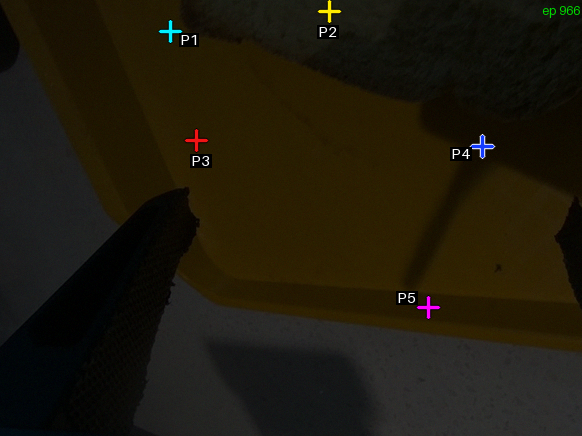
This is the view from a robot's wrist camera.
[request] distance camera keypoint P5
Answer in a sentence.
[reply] In camera coordinates, keypoint P5 has a depth of 7.6 inches.
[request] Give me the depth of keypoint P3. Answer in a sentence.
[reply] The estimated depth of keypoint P3 from the camera is 9.8 inches.
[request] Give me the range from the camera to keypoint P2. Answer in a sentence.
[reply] Looking through the camera, keypoint P2 is about 5.2 inches away.
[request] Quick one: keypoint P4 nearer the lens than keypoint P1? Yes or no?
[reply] Yes.
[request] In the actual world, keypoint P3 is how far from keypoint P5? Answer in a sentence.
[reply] The estimated distance from keypoint P5 to keypoint P3 is 5.4 inches.
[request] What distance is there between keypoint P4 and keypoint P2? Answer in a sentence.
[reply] A straight line from keypoint P4 to keypoint P2 would be 2.6 inches long.
